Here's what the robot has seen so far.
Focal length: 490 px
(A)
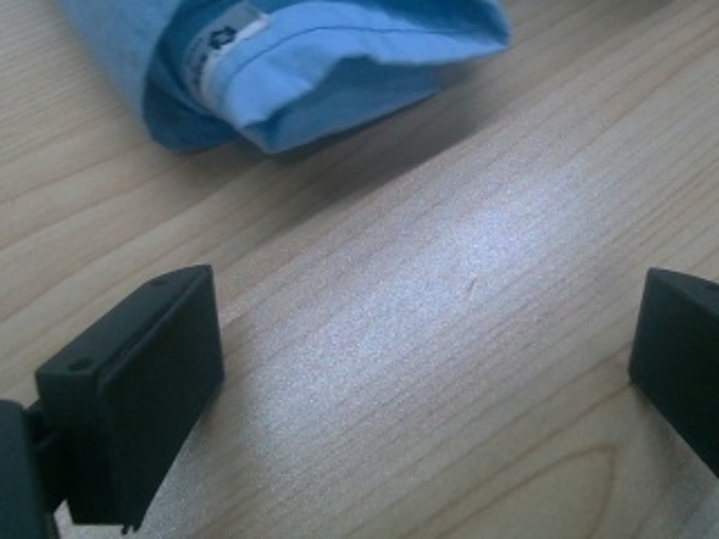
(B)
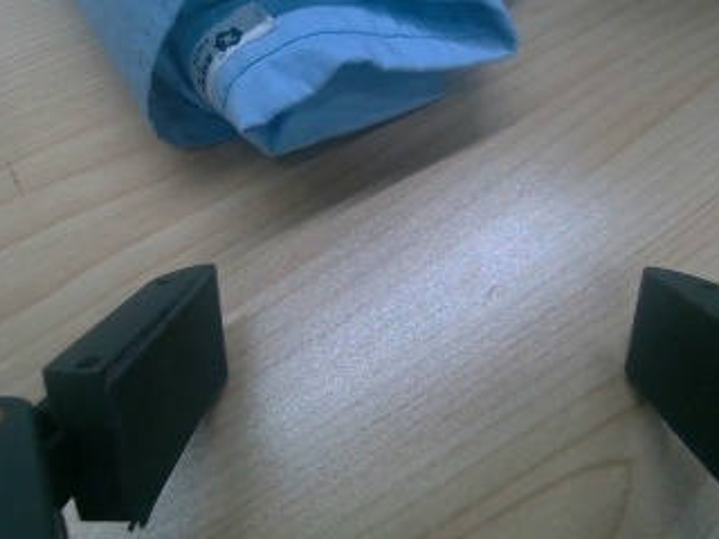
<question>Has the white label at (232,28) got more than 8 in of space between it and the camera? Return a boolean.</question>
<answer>False</answer>
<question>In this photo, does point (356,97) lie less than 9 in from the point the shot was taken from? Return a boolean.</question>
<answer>True</answer>
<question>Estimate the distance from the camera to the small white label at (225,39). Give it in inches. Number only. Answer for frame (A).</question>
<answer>4</answer>
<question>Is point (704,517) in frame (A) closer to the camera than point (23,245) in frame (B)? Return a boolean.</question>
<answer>True</answer>
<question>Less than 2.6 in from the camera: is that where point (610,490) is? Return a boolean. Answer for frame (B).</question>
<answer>False</answer>
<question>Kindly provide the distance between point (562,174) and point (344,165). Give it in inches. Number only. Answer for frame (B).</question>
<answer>2</answer>
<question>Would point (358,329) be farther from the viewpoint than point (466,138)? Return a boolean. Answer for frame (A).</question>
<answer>False</answer>
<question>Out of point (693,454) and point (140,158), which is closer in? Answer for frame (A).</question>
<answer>point (693,454)</answer>
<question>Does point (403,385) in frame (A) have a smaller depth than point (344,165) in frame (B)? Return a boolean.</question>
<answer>True</answer>
